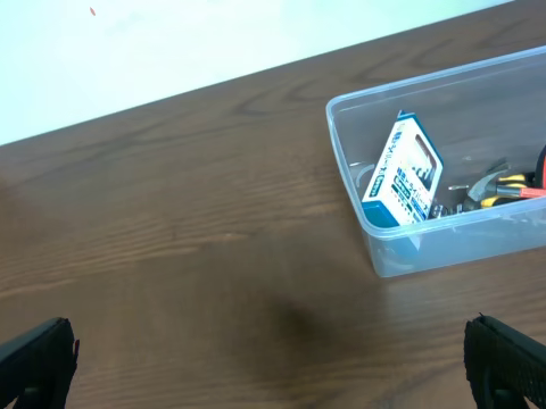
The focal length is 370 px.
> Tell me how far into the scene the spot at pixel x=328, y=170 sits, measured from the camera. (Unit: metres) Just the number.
0.470
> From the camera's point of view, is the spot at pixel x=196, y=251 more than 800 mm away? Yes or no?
no
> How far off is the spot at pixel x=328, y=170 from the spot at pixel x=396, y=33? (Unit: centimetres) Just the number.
33.5
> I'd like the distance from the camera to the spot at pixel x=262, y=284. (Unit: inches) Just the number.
15.3
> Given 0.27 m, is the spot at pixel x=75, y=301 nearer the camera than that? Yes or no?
no
